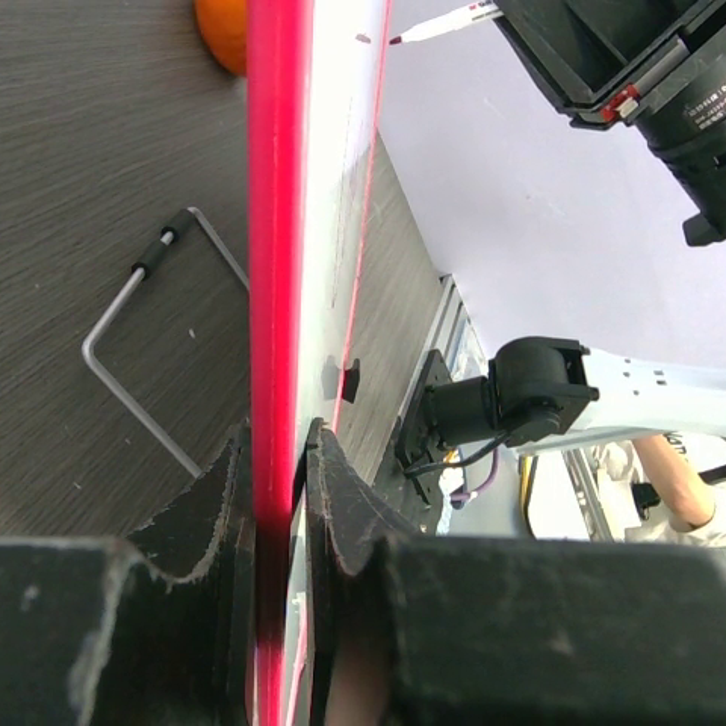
How distant is the orange ball at [223, 21] from the gripper fingertips (cm)? Roughly is fine. Answer: around 36 cm
Along the approach axis only, how far from the fingertips to the marker at [442, 26] (cm)? Roughly is fine. Answer: around 26 cm
To center the gripper on the marker at [442, 26], go left or right? Answer: right
